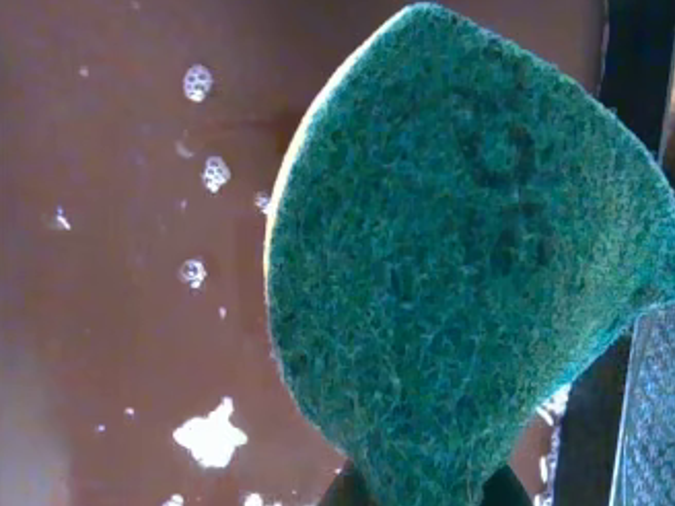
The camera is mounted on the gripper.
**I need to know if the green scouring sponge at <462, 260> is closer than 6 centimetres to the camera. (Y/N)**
N

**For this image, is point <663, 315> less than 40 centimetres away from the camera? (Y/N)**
Y

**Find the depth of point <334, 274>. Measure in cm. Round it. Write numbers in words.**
eight centimetres

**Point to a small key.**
not visible

